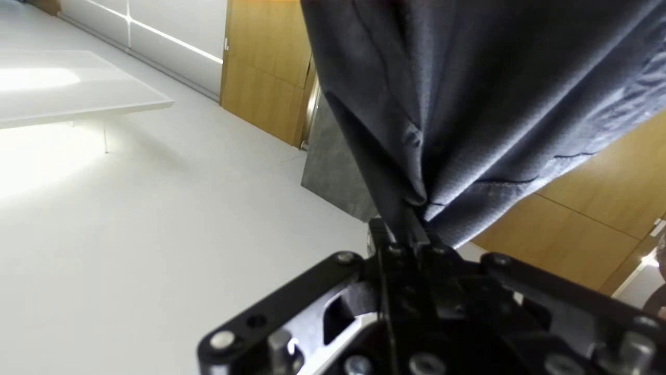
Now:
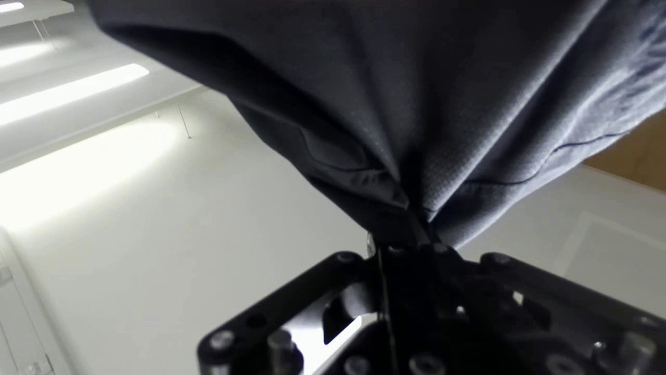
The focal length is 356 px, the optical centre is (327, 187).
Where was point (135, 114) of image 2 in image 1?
[61, 116]
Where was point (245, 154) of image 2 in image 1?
[166, 178]
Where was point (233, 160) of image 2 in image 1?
[153, 181]
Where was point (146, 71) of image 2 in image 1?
[78, 79]
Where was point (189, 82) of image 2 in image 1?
[124, 98]
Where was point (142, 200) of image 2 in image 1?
[43, 205]
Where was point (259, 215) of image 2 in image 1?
[175, 237]
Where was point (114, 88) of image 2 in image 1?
[38, 86]
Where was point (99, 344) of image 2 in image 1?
out of view
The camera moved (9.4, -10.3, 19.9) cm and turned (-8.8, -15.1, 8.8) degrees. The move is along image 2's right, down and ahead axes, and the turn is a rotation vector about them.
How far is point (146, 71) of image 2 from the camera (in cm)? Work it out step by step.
In image 1: (78, 79)
Lens distortion: small
Corrected for the turn = (78, 79) rotated by (8.8, 15.1, -8.8) degrees = (175, 66)
Disparity in x = 175 - 146 = 29 px
Pixels from centre = 175 - 327 = -152 px
Depth = (focal length × move right - pixels from centre × move ahead) / disparity = (356 × 9.4 - (-152) × 19.9) / 29 = (3346.4 - (-3024.8)) / 29 = 6371.2 / 29 = 219.7 cm
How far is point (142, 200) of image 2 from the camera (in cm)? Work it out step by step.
In image 1: (43, 205)
Lens distortion: small
Corrected for the turn = (43, 205) rotated by (8.8, 15.1, -8.8) degrees = (174, 182)
Disparity in x = 174 - 142 = 32 px
Pixels from centre = 174 - 327 = -153 px
Depth = (focal length × move right - pixels from centre × move ahead) / disparity = (356 × 9.4 - (-153) × 19.9) / 32 = (3346.4 - (-3044.7)) / 32 = 6391.1 / 32 = 199.7 cm
